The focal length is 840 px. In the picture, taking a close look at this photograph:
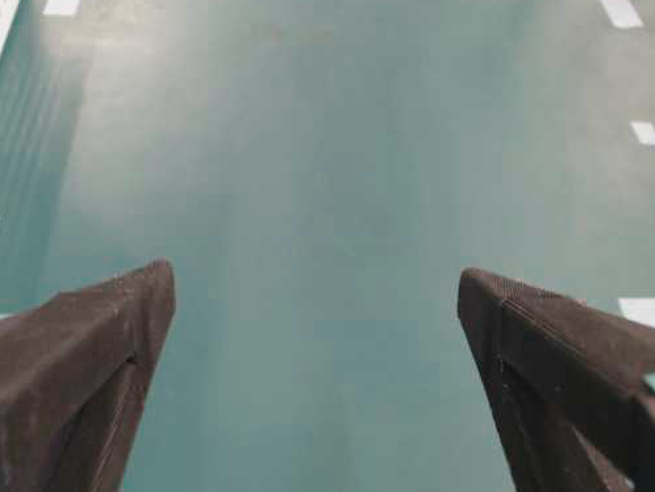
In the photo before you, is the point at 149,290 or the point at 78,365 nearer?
the point at 78,365

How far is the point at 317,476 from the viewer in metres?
0.288

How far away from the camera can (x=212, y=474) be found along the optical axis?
0.287 m

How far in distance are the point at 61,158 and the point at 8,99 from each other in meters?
0.058

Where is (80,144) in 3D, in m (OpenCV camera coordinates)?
(-0.120, -0.050, 0.405)

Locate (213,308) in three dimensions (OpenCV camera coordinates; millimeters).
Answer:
(-46, 25, 338)

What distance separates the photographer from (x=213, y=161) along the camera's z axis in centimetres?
40.2

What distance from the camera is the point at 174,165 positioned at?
39.9cm

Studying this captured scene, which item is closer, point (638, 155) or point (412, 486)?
point (412, 486)

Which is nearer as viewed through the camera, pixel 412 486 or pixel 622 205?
pixel 412 486

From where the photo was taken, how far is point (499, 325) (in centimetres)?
13.9

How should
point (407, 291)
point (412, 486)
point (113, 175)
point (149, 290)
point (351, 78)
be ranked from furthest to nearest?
1. point (351, 78)
2. point (113, 175)
3. point (407, 291)
4. point (412, 486)
5. point (149, 290)

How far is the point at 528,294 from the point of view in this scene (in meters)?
0.139

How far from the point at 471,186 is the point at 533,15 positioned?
6.71 inches

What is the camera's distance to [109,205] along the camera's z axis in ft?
1.235

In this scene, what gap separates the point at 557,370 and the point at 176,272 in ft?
0.829

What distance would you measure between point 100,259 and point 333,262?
0.325ft

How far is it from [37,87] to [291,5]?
0.531 feet

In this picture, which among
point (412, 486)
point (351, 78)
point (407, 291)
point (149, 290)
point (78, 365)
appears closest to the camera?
point (78, 365)

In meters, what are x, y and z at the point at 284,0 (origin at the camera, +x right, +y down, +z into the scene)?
(-0.026, -0.150, 0.511)

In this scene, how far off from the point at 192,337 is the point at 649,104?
28.3cm

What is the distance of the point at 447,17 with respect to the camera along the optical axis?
0.507 metres

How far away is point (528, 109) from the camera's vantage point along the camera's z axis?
446 millimetres
